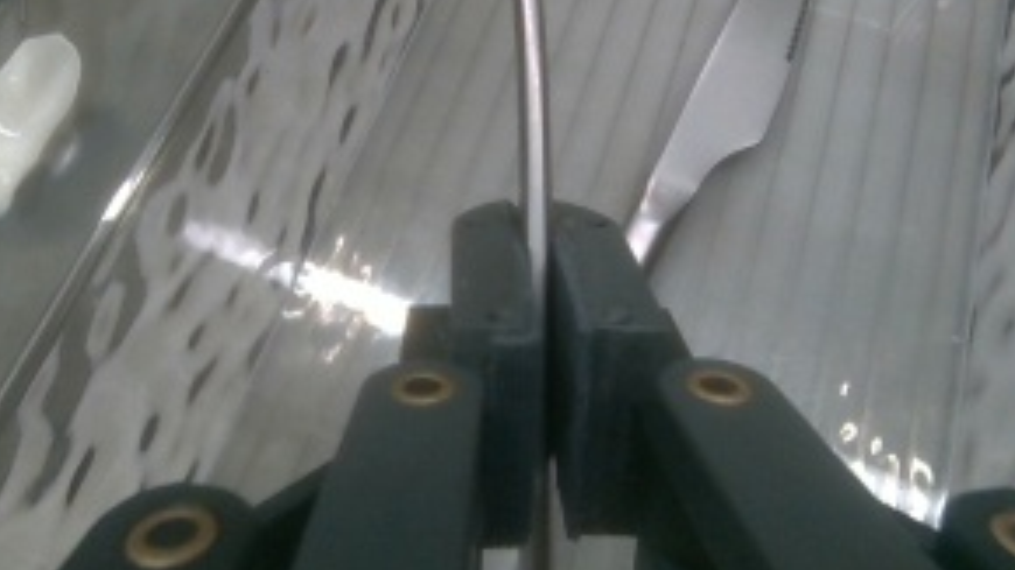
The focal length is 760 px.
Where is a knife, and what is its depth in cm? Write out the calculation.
Location: (726, 113)
Opposite edges: (709, 56), (781, 92)
Apparent size = sqrt((781 - 709)**2 + (92 - 56)**2) = 80 px
Physical size ~ 2.1 cm
Depth = focal length * physical size / apparent size = 760 * 2.1 / 80 = 19.9 cm
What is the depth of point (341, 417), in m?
0.171
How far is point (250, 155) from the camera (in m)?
0.139
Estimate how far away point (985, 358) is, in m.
0.163
